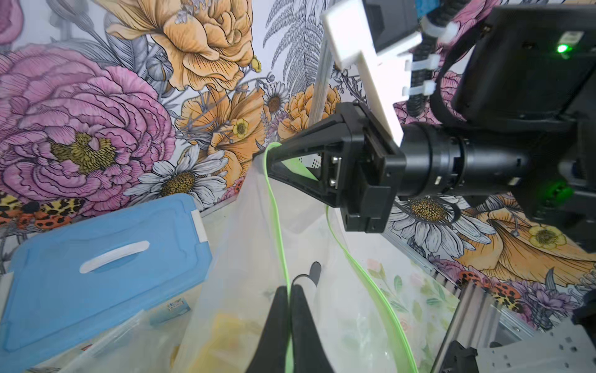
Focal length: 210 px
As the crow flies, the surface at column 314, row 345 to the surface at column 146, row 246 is 50.4cm.
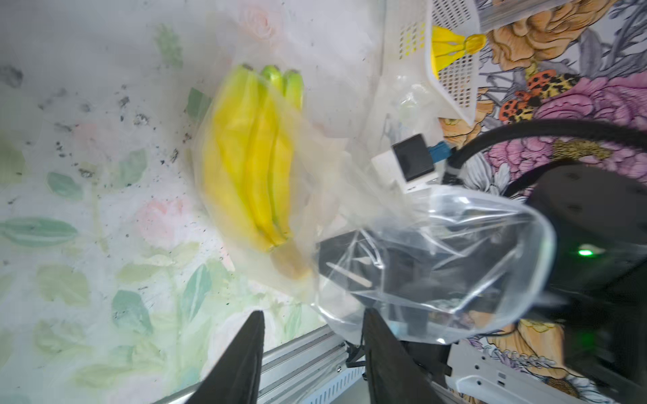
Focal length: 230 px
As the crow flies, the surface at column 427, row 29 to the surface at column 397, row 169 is 30.6cm.
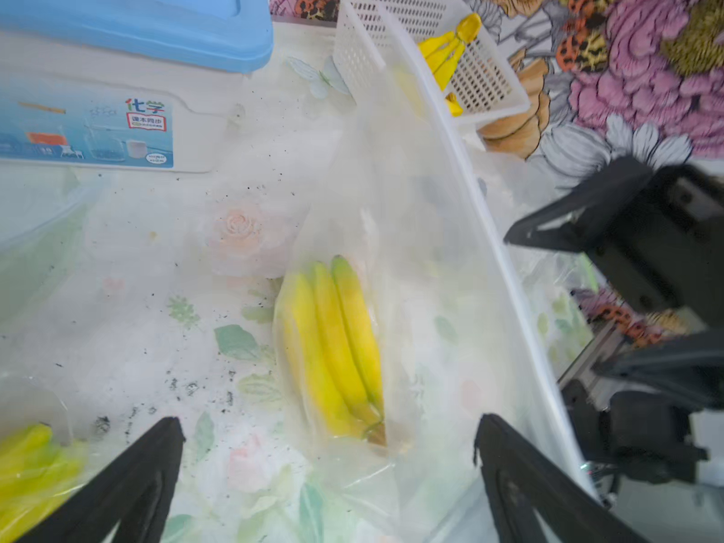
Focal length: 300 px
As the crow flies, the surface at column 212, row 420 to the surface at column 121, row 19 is 29.0cm.
